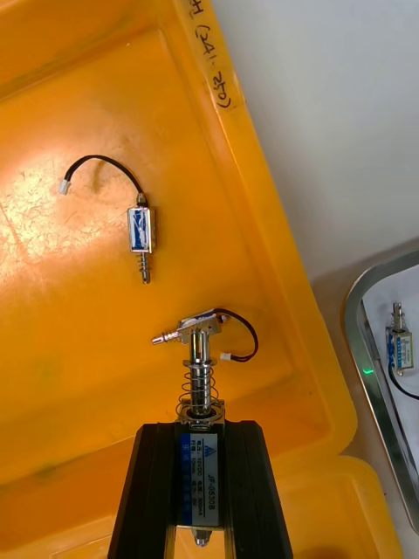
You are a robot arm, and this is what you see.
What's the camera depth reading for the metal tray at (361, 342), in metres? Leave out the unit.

0.237

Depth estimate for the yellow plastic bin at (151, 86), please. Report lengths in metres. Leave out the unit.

0.224

